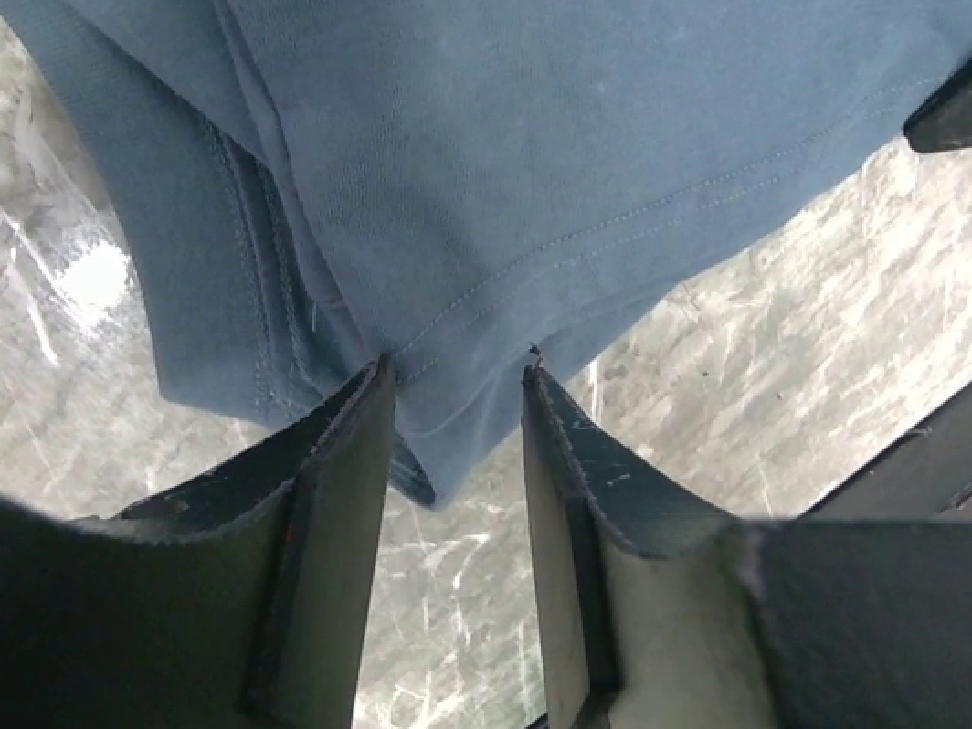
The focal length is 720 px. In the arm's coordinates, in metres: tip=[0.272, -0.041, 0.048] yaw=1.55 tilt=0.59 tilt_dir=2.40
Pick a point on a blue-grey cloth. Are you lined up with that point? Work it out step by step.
Blue-grey cloth: at (428, 108)
Spot straight below the gripper: (432, 345)
Offset right in the picture ≈ 0.002 m
Offset up in the picture ≈ 0.052 m
Picture right, in the arm's axes = (cos(yaw), sin(yaw)) = (cos(1.55), sin(1.55)) = (0.021, 1.000)
Picture up, in the arm's axes = (-sin(yaw), cos(yaw)) = (-1.000, 0.021)
Move = offset right × picture right + offset up × picture up = 0.002 × (0.021, 1.000) + 0.052 × (-1.000, 0.021) = (-0.052, 0.003) m
Target = tip + move = (0.272, -0.041) + (-0.052, 0.003) = (0.220, -0.038) m
Length of the move = √((-0.052)² + 0.003²) = 0.052 m
Lined up (within 0.02 m)? 0.052 ≥ 0.02, so no
